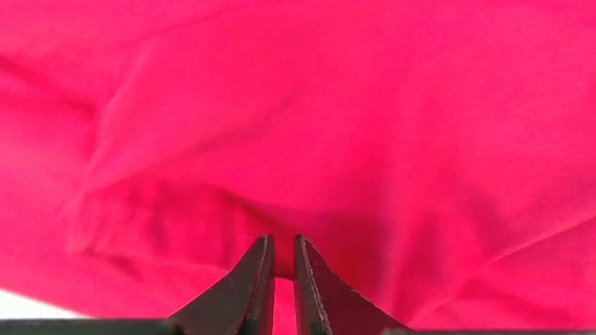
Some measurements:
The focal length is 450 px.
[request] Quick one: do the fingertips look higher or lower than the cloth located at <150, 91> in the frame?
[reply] In the frame, the fingertips appear lower than the cloth located at <150, 91>.
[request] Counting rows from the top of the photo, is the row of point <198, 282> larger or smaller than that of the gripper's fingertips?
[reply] The row number is larger for point <198, 282>.
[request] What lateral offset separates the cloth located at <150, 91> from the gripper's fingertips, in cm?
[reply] I'd say 4.5 cm left.
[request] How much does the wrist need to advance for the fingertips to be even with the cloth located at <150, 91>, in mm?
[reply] 42 mm.
